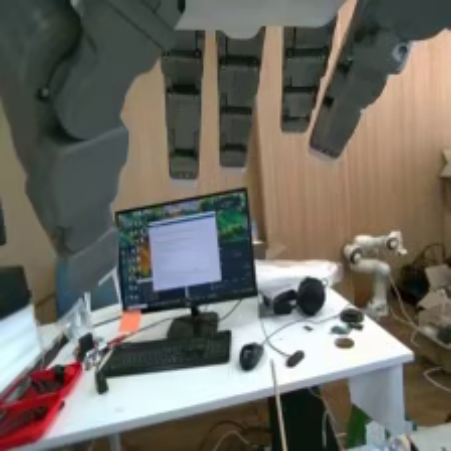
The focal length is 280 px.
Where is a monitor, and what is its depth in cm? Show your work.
Pixel: (188, 252)
Edge pixels: (118, 277), (252, 255)
Size in the image = √((252 - 118)² + (277 - 255)²) = 136 px
Actual size ≈ 54.0 cm
Distance = focal length · actual size / size in the image = 280 · 54.0 / 136 = 111.2 cm
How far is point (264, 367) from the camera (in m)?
0.822
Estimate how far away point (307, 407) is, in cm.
106.3
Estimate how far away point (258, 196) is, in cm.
276.0
